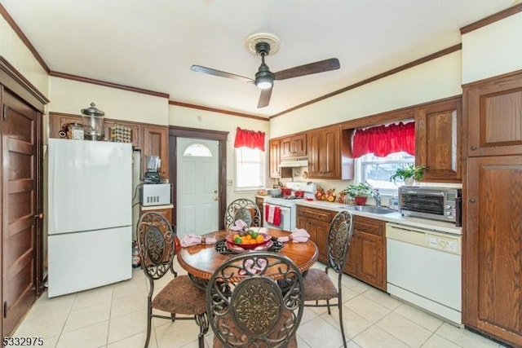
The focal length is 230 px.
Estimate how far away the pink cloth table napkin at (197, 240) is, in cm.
202.9
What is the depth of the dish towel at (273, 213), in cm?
409.4
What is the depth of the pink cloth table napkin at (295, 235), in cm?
210.7
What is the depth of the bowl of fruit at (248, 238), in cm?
186.7
